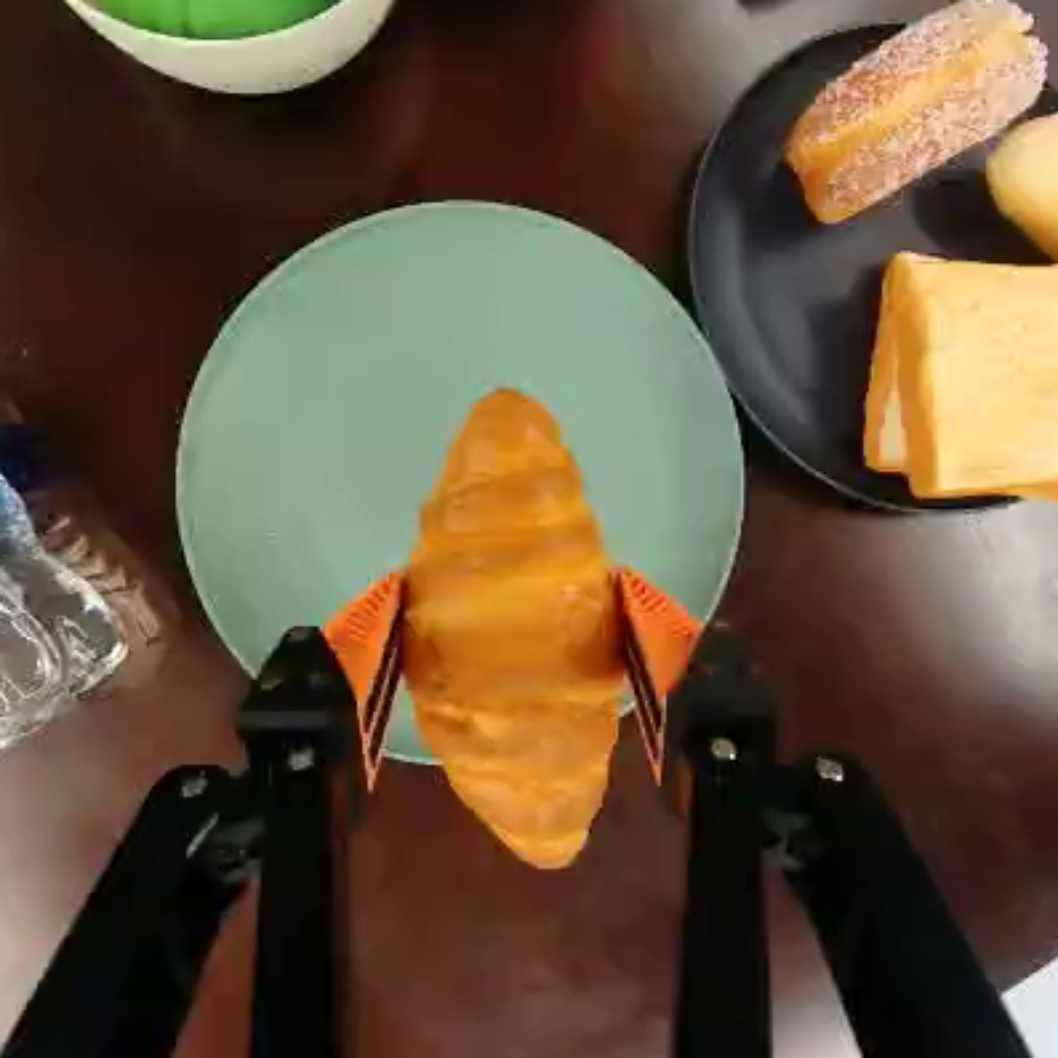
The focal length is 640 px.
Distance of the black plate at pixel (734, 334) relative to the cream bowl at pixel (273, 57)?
~9 in
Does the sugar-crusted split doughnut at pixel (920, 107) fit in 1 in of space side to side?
No
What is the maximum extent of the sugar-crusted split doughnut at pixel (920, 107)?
~5 in
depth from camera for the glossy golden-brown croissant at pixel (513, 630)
~7 in
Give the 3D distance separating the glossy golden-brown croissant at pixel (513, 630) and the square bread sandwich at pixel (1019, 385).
~11 in
